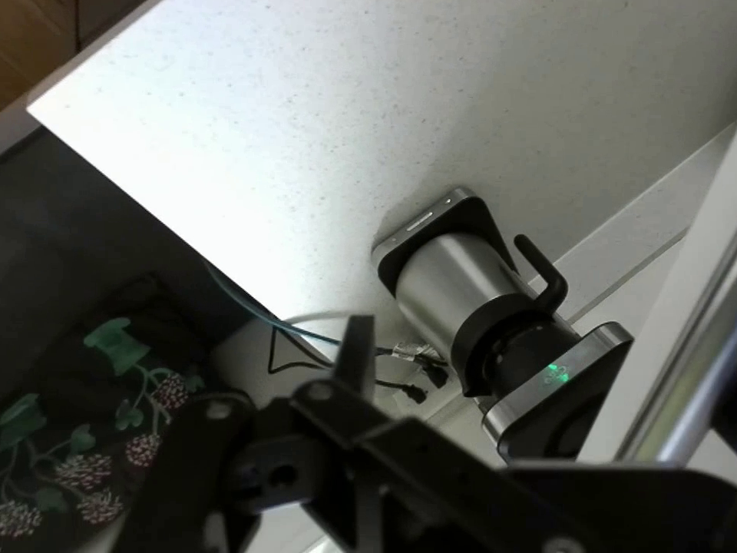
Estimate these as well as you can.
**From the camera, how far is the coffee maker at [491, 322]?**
60.6 centimeters

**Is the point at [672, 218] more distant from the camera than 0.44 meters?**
Yes

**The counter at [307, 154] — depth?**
63.6 centimeters

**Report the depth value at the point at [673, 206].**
85.2 centimeters

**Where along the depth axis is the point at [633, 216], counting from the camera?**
87.7 centimeters

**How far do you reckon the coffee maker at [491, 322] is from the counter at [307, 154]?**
27.6 centimeters

